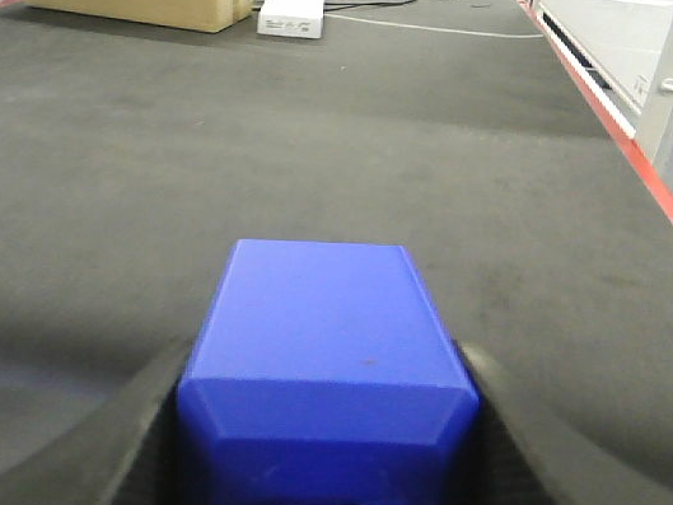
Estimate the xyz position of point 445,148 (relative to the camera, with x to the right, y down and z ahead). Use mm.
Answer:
(152, -145, 871)

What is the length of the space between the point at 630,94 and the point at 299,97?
0.550 meters

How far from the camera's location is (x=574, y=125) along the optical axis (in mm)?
999

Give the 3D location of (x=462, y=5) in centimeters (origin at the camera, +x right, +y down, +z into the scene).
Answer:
(38.3, -75.2, 190.3)

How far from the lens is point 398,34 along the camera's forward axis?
1.474 metres

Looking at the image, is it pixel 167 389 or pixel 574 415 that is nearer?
pixel 167 389

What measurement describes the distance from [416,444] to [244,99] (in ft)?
3.055

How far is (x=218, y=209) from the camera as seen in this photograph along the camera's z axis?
0.663 metres

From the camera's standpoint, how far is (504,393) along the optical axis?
3.93 inches

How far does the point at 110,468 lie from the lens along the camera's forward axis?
0.251 ft

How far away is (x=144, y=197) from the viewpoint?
66.9 centimetres

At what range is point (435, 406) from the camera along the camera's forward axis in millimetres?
96

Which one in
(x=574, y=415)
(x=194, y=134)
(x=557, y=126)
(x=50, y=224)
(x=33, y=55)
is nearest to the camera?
(x=574, y=415)

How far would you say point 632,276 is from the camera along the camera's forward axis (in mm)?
613

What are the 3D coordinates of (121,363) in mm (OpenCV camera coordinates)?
(-165, 85, 488)

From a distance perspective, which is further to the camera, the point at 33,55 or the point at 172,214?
the point at 33,55

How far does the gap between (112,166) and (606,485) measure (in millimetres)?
725

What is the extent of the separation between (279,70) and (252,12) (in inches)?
19.70

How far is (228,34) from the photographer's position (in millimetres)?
1327

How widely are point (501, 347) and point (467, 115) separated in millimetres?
585

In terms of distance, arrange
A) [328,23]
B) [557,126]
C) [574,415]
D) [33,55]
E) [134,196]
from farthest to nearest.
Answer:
[328,23] > [33,55] > [557,126] > [134,196] > [574,415]

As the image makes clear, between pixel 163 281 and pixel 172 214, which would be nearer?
pixel 163 281
